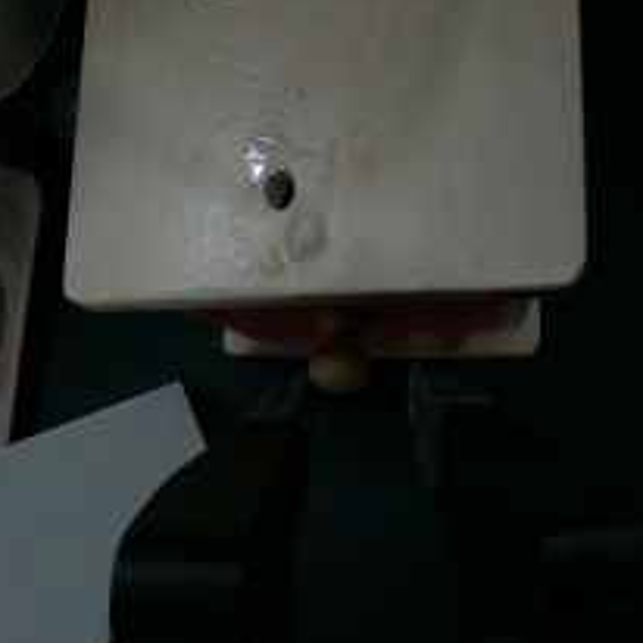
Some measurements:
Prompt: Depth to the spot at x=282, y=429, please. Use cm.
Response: Roughly 10.6 centimeters

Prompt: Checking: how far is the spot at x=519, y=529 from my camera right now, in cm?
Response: Roughly 7.6 centimeters

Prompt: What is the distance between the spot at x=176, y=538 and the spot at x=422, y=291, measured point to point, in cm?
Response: Roughly 7.7 centimeters

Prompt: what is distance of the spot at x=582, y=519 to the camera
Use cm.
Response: Roughly 7.2 centimeters

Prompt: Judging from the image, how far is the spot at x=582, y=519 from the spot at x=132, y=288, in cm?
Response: Roughly 13.3 centimeters

